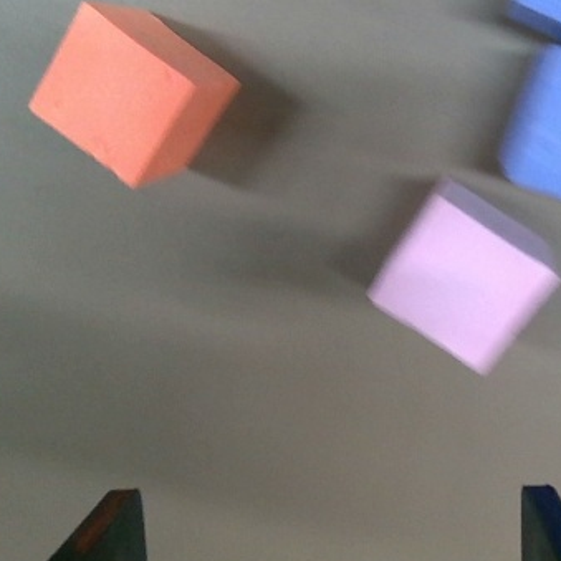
required gripper move to reach the pink block at (465, 278):
right 5.2cm, up 3.8cm and forward 13.1cm
the orange block at (128, 91) offset left or right of the gripper:
left 10.1cm
gripper advance to level with the orange block at (128, 91):
14.3cm
